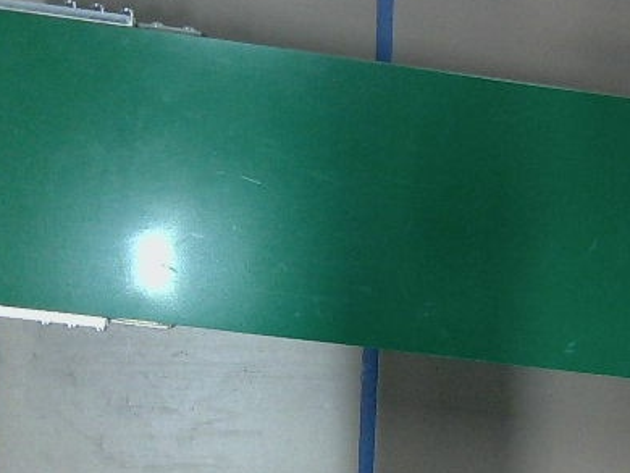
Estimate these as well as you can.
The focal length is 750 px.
does the point at (351,15) exceed 100 cm in distance from the camera
Answer yes or no. Answer: no
need distance the point at (419,457) to the point at (351,15) Answer: 28.2 cm
Estimate, in the real 3D scene, the distance from the point at (604,234) to the point at (519,102). Answer: 8.5 cm
Relative to the camera, is the point at (519,102) nearer than the point at (419,457)? Answer yes or no. Answer: yes
For this image, is the point at (601,55) less than 29 cm away from the camera? Answer yes or no. Answer: no
